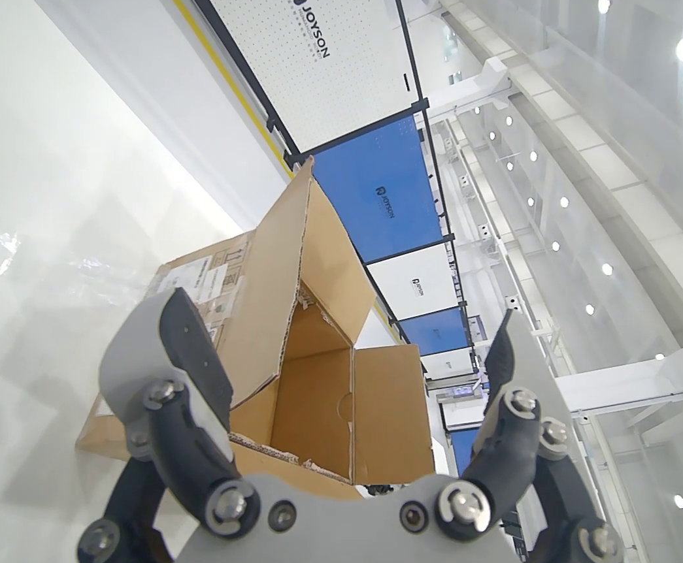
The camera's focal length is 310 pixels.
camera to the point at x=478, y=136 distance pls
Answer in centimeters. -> Its depth is about 717.3 centimeters.
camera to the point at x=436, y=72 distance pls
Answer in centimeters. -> Its depth is about 643.8 centimeters.
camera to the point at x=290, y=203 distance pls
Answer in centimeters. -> Its depth is about 29.8 centimeters.
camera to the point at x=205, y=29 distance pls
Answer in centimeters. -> Its depth is about 193.1 centimeters.
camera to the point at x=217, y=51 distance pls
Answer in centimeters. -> Its depth is about 200.4 centimeters.
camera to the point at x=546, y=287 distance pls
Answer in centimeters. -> Its depth is about 617.5 centimeters.
